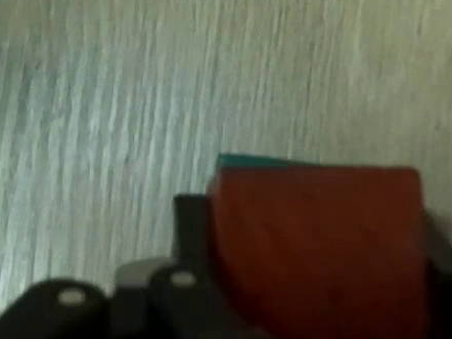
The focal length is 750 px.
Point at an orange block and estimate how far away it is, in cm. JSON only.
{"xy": [324, 268], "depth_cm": 14.5}
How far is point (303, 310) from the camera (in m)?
0.14
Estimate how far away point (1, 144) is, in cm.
26.2
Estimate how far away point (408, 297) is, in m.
0.14
